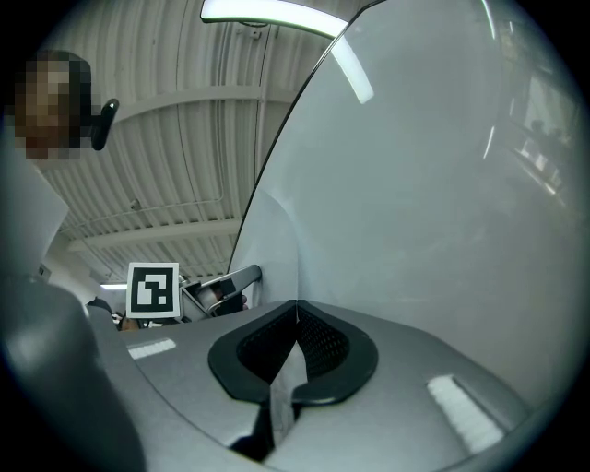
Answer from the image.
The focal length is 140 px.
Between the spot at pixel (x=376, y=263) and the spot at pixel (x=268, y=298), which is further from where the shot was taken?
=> The spot at pixel (x=268, y=298)
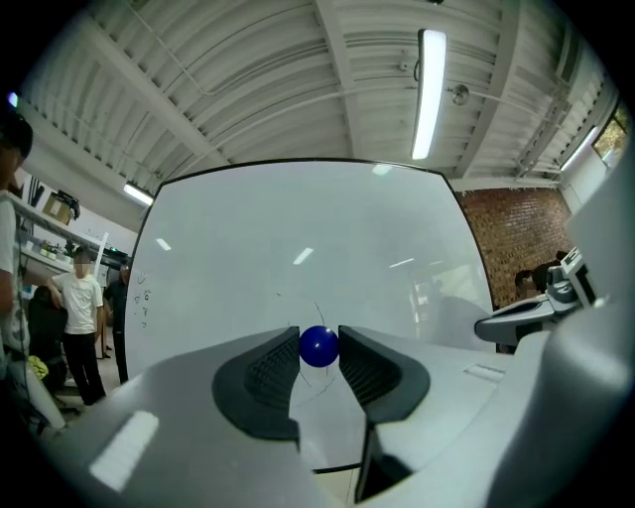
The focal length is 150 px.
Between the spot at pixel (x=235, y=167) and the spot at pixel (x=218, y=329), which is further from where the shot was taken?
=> The spot at pixel (x=235, y=167)
